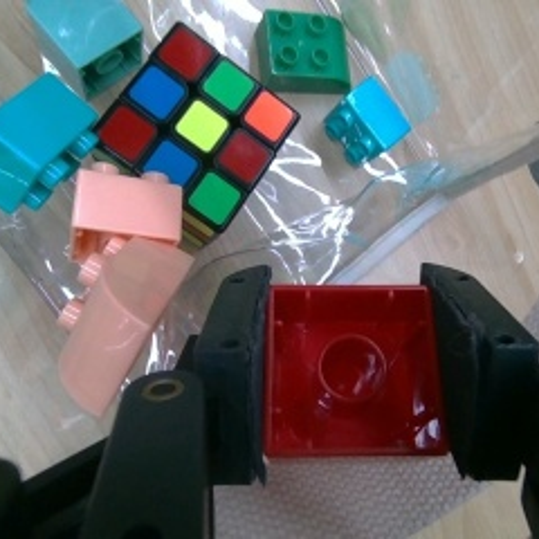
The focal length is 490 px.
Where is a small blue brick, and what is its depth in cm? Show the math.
Pixel: (369, 122)
Opposite edges: (345, 97), (387, 150)
Apparent size = sqrt((387 - 345)^2 + (150 - 97)^2) = 68 px
Physical size ≈ 3.1 cm
Distance = focal length * physical size / apparent size = 490 * 3.1 / 68 = 22.3 cm
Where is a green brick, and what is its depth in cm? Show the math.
Pixel: (304, 52)
Opposite edges: (259, 51), (346, 51)
Apparent size = 346 - 259 = 87 px
Physical size ≈ 4.3 cm
Distance = focal length * physical size / apparent size = 490 * 4.3 / 87 = 24.2 cm
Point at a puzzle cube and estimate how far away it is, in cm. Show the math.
Pixel: (196, 129)
Opposite edges: (128, 87), (253, 185)
Apparent size = sqrt((253 - 128)^2 + (185 - 87)^2) = 159 px
Physical size ≈ 5.3 cm
Distance = focal length * physical size / apparent size = 490 * 5.3 / 159 = 16.3 cm
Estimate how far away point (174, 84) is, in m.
0.170
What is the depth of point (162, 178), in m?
0.158
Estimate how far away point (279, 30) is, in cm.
22.4
